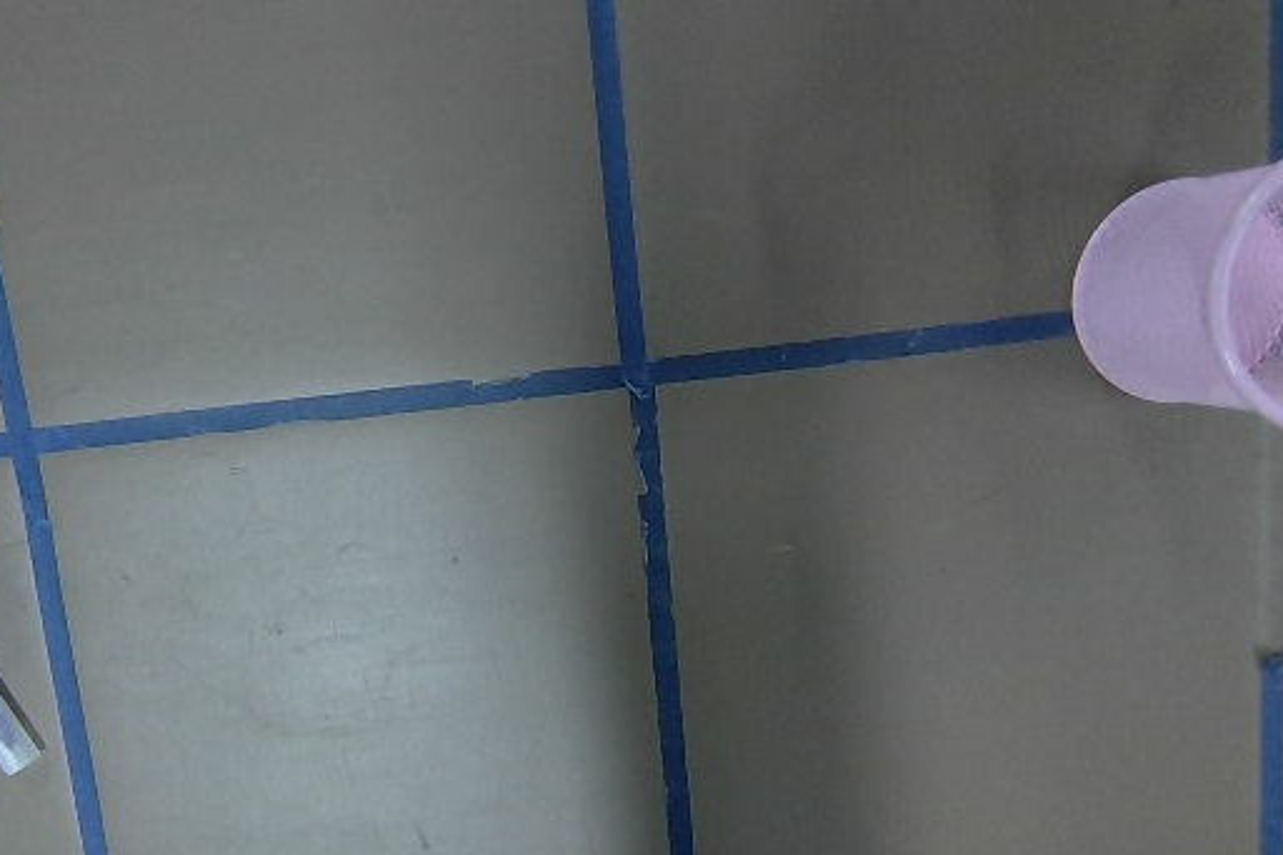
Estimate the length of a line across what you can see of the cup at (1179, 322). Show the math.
Physical size ≈ 7.3 cm
Edge pixels: (1179, 181), (1179, 401)
Size in pixels = 401 - 181 = 220 px
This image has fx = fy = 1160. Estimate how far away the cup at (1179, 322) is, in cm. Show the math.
Distance from the camera = focal length * physical size / size in pixels = 1160 * 7.3 / 220 = 38.5 cm
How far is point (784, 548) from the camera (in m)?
0.455
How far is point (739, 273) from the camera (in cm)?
43.6
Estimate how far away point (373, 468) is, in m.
0.453
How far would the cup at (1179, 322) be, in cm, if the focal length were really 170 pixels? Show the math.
Distance from the camera = focal length * physical size / size in pixels = 170 * 7.3 / 220 = 5.6 cm
